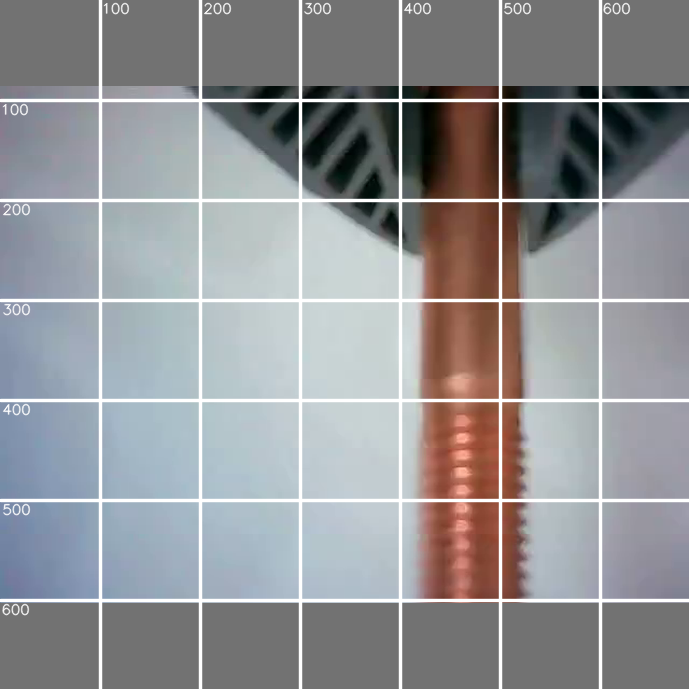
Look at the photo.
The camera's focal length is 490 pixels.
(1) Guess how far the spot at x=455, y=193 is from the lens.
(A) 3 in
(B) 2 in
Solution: (A) 3 in
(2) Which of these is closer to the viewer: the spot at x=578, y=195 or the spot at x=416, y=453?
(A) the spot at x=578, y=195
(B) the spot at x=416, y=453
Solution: (A) the spot at x=578, y=195
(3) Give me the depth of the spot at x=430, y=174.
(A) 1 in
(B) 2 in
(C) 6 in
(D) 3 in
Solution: (D) 3 in
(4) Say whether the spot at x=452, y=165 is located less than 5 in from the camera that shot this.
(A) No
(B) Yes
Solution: (B) Yes
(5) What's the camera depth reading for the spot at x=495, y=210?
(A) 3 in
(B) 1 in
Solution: (A) 3 in
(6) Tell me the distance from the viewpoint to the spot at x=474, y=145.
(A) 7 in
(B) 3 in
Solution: (B) 3 in
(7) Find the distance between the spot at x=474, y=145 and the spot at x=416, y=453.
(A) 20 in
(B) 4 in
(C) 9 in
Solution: (B) 4 in
